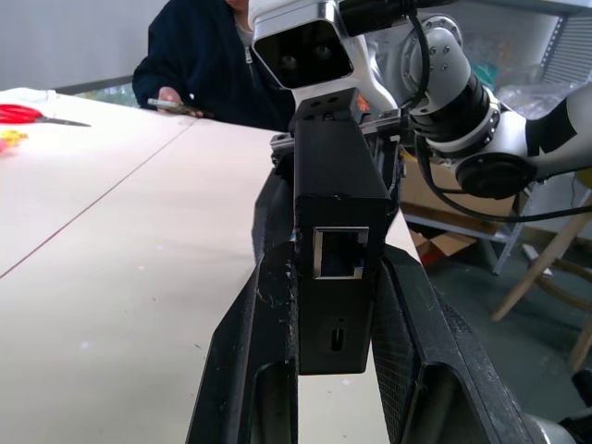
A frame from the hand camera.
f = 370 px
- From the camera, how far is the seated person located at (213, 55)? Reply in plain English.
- I'd estimate 89.0 cm.
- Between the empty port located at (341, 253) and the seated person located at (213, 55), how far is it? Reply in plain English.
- About 93.3 cm, straight-line.
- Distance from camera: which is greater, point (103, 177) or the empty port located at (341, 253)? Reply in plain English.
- Farther: point (103, 177)
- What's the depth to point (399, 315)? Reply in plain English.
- I'd estimate 6.8 cm.
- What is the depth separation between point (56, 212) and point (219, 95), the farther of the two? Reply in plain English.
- About 53.6 cm further away.
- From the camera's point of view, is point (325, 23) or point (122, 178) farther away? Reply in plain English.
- It would be point (122, 178).
